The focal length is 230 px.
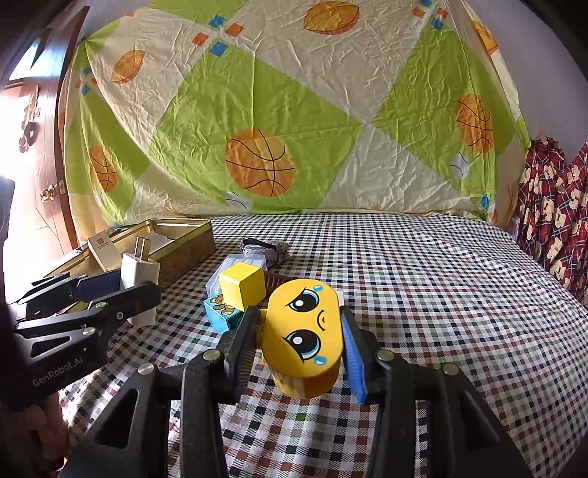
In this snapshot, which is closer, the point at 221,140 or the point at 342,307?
the point at 342,307

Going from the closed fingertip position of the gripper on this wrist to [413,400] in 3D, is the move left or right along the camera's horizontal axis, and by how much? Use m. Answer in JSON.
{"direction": "right", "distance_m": 0.034}

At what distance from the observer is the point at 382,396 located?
61mm

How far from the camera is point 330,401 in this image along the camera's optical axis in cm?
12.7

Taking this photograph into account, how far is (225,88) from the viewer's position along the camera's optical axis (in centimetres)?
38.6

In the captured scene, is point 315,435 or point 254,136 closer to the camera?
point 315,435

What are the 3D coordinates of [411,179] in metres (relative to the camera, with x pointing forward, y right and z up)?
(0.449, 0.262, 0.167)

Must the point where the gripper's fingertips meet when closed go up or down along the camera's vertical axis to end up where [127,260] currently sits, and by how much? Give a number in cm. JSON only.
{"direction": "up", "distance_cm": 3.1}

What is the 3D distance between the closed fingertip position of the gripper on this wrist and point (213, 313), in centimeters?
8.9

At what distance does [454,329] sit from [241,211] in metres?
0.50

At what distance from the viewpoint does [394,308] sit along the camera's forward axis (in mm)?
213

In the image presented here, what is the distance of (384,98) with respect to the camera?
0.38 metres

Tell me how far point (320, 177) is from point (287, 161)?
0.08m

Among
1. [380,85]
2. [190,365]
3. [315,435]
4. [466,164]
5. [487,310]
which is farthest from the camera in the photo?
[466,164]

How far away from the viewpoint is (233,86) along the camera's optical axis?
0.39 metres

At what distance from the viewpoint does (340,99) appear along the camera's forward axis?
39.1cm

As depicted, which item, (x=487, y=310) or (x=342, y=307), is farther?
(x=487, y=310)

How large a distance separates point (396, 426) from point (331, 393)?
0.10 metres

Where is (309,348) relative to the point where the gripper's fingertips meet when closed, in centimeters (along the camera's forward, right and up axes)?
(-3.4, 0.5, -0.6)

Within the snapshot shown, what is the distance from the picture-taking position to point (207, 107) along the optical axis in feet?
1.32

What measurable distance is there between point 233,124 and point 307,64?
0.692 ft

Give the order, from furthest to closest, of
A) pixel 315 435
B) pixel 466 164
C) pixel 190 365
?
pixel 466 164 → pixel 315 435 → pixel 190 365

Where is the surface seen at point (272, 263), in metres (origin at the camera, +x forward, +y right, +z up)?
(0.293, -0.032, -0.013)

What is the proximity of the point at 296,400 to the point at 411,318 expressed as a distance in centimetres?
13.7

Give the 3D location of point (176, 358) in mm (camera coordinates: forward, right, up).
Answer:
(161, -104, -91)

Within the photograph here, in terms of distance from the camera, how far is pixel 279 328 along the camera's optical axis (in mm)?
106

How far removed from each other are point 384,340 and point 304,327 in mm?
109
